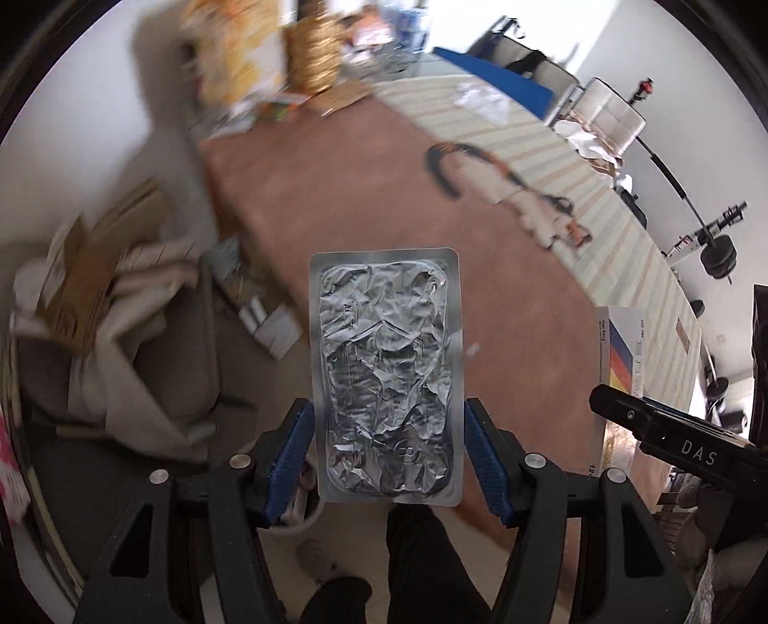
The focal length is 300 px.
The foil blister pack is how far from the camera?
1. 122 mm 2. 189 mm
1. 122 mm
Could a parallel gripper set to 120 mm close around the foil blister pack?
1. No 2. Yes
2. Yes
